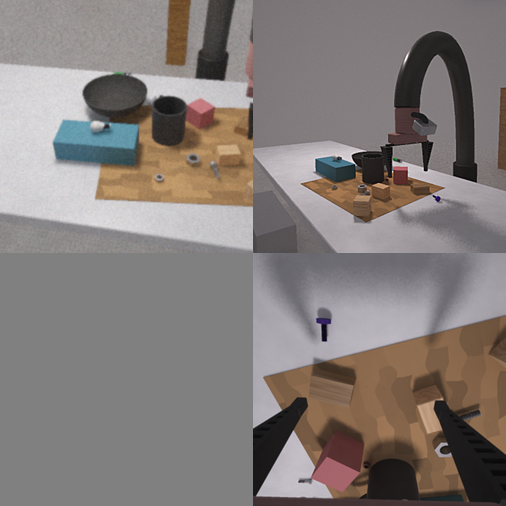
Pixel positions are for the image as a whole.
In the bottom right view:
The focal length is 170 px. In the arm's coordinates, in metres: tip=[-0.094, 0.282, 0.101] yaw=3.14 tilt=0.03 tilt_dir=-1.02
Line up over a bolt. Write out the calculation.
Bolt: at (324, 327)
Spot straight below the gripper: (374, 375)
Offset right in the image ≈ -0.051 m
Offset up in the image ≈ 0.055 m
Image right, in the arm's axes = (cos(yaw), sin(yaw)) = (cos(3.14), sin(3.14)) = (-1.000, 0.002)
Image up, in the arm's axes = (-sin(yaw), cos(yaw)) = (-0.002, -1.000)
Move = offset right · image right + offset up · image up = -0.051 · (-1.000, 0.002) + 0.055 · (-0.002, -1.000) = (0.051, -0.055) m
Goal = tip + move = (-0.094, 0.282) + (0.051, -0.055) = (-0.043, 0.227) m
Length of the move = √(0.051² + (-0.055)²) = 0.075 m
Lined up already (within 0.02 m)? 0.075 ≥ 0.02, so no
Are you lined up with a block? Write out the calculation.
Block: at (427, 407)
Spot straight below the gripper: (374, 375)
Offset right in the image ≈ 0.057 m
Offset up in the image ≈ -0.023 m
Image right, in the arm's axes = (cos(yaw), sin(yaw)) = (cos(3.14), sin(3.14)) = (-1.000, 0.002)
Image up, in the arm's axes = (-sin(yaw), cos(yaw)) = (-0.002, -1.000)
Move = offset right · image right + offset up · image up = 0.057 · (-1.000, 0.002) + (-0.023) · (-0.002, -1.000) = (-0.057, 0.023) m
Goal = tip + move = (-0.094, 0.282) + (-0.057, 0.023) = (-0.151, 0.305) m
Length of the move = √((-0.057)² + 0.023²) = 0.061 m
Lined up (within 0.02 m)? 0.061 ≥ 0.02, so no
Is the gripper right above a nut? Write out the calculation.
Nut: at (443, 450)
Spot straight below the gripper: (374, 375)
Offset right in the image ≈ 0.096 m
Offset up in the image ≈ -0.108 m
Image right, in the arm's axes = (cos(yaw), sin(yaw)) = (cos(3.14), sin(3.14)) = (-1.000, 0.002)
Image up, in the arm's axes = (-sin(yaw), cos(yaw)) = (-0.002, -1.000)
Move = offset right · image right + offset up · image up = 0.096 · (-1.000, 0.002) + (-0.108) · (-0.002, -1.000) = (-0.096, 0.108) m
Goal = tip + move = (-0.094, 0.282) + (-0.096, 0.108) = (-0.190, 0.390) m
Length of the move = √((-0.096)² + 0.108²) = 0.144 m
Lined up (within 0.02 m)? 0.144 ≥ 0.02, so no
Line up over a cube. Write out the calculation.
Cube: at (339, 462)
Spot straight below the gripper: (374, 375)
Offset right in the image ≈ -0.039 m
Offset up in the image ≈ -0.092 m
Image right, in the arm's axes = (cos(yaw), sin(yaw)) = (cos(3.14), sin(3.14)) = (-1.000, 0.002)
Image up, in the arm's axes = (-sin(yaw), cos(yaw)) = (-0.002, -1.000)
Move = offset right · image right + offset up · image up = -0.039 · (-1.000, 0.002) + (-0.092) · (-0.002, -1.000) = (0.039, 0.092) m
Goal = tip + move = (-0.094, 0.282) + (0.039, 0.092) = (-0.055, 0.374) m
Length of the move = √(0.039² + 0.092²) = 0.100 m
Lined up already (within 0.02 m)? 0.100 ≥ 0.02, so no
